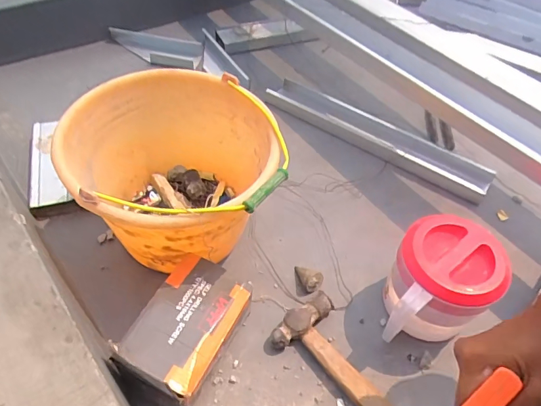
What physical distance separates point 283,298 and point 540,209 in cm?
54.2

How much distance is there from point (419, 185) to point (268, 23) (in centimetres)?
65.2

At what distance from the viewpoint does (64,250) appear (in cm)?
71.2

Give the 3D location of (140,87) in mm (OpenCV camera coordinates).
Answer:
(-203, -181, 659)

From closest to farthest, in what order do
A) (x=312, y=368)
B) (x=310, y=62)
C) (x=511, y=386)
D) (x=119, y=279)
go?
1. (x=511, y=386)
2. (x=312, y=368)
3. (x=119, y=279)
4. (x=310, y=62)

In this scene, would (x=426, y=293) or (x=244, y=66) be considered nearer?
(x=426, y=293)

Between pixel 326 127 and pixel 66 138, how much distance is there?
0.53 meters

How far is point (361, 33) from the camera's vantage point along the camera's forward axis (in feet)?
2.90

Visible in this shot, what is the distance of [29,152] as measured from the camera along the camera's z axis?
82.3cm

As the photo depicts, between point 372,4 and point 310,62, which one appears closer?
point 372,4

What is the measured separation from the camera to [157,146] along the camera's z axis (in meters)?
0.76

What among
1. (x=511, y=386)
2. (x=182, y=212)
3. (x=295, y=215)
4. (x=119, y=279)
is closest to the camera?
(x=511, y=386)

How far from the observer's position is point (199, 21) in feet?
3.80

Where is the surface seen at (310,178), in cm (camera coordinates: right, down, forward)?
(7.5, -4.6, 79.0)

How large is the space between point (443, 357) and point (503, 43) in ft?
2.96

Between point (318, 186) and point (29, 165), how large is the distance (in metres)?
0.55

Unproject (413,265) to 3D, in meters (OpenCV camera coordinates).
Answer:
(0.191, 0.082, 0.562)

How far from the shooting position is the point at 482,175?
0.85 meters

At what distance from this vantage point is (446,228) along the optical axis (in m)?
0.59

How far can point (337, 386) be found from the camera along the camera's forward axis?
588mm

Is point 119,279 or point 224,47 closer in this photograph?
point 119,279

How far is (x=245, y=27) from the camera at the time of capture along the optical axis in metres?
1.14

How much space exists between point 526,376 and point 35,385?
422mm
